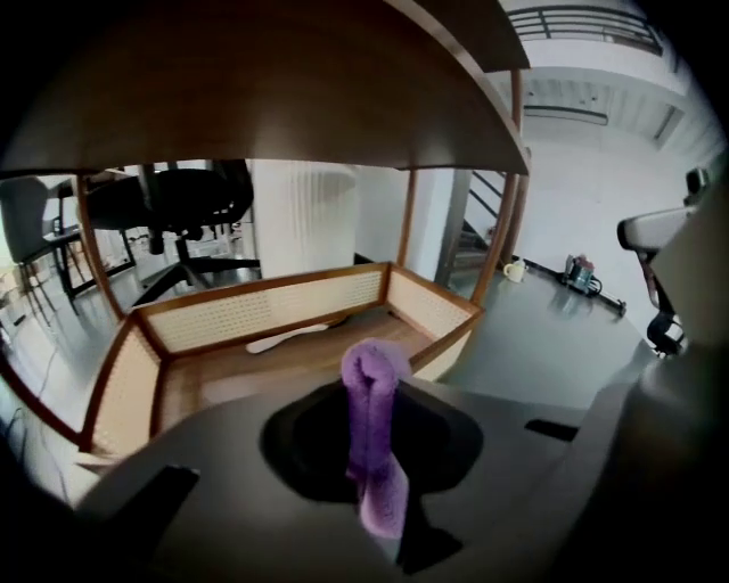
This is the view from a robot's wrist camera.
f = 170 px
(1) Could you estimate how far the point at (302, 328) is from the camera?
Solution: Close to 0.346 meters.
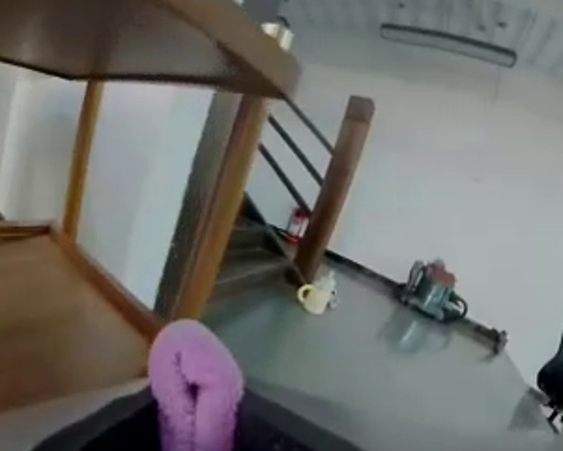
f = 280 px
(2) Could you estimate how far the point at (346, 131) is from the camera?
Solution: Close to 1.521 meters.
